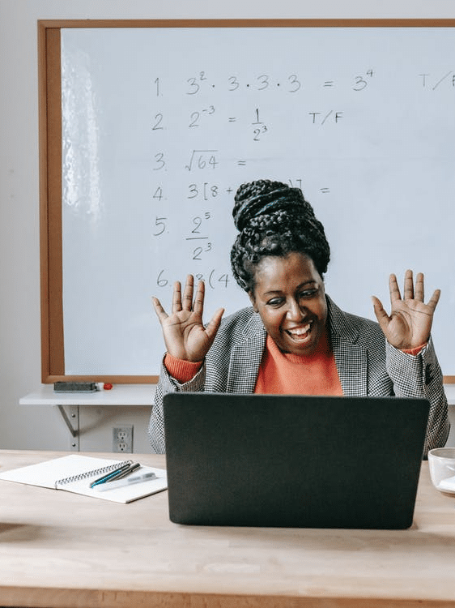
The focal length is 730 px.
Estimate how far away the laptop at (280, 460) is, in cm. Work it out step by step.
Edges: (166, 458), (421, 465)
Physical size parallel to the image plane ≈ 34.6 cm
Apparent size = √((421 − 166)² + (465 − 458)²) = 255 px
Distance from the camera = focal length × physical size / apparent size = 730 × 34.6 / 255 = 99.1 cm
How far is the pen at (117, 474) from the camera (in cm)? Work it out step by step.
Edges: (92, 488), (134, 463)
Physical size parallel to the image plane ≈ 8.9 cm
Apparent size = √((134 − 92)² + (488 − 463)²) = 49 px
Distance from the camera = focal length × physical size / apparent size = 730 × 8.9 / 49 = 132.6 cm
